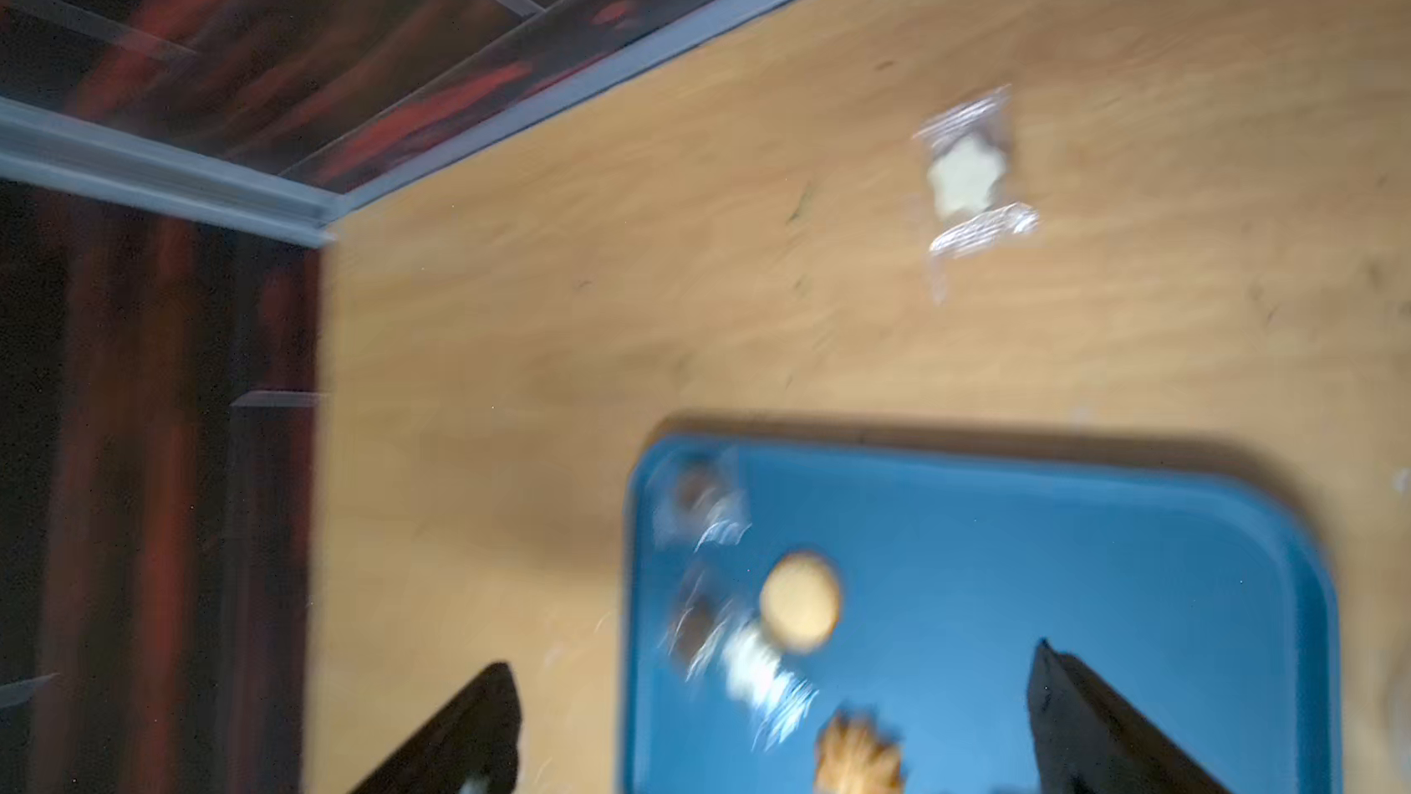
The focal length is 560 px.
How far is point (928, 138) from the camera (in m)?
0.265
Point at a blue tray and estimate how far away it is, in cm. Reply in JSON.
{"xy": [1169, 577], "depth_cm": 20.5}
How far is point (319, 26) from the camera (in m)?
0.358
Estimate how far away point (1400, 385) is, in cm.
18.0
